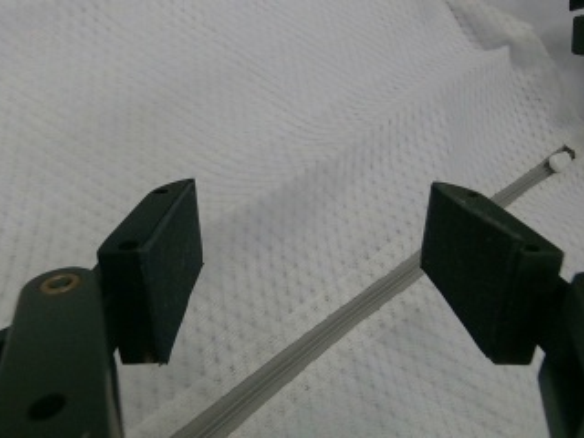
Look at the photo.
Seen from the camera, of pixel (x=24, y=26) and pixel (x=564, y=106) the further one is pixel (x=564, y=106).
The estimated depth of pixel (x=510, y=349) from the camera is 84 millimeters.
The estimated depth of pixel (x=24, y=210) from the camera is 161 millimeters.
Pixel (x=497, y=33) sits 299 millimeters from the camera.
The zipper at pixel (x=338, y=320) is at a depth of 174 millimeters.
Pixel (x=400, y=347) sits 176 millimeters from the camera.
Looking through the camera, pixel (x=8, y=48) is about 190 millimeters away.
